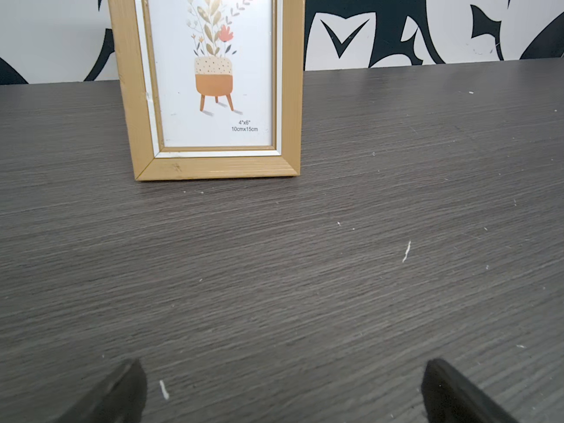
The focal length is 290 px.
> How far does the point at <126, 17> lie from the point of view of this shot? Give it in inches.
8.4 in.
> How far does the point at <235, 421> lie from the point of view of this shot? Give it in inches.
5.6 in.
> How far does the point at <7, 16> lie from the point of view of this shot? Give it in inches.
12.8 in.
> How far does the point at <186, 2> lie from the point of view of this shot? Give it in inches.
8.6 in.
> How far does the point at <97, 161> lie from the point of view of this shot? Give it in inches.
10.5 in.
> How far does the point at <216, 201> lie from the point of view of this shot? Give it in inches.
9.7 in.
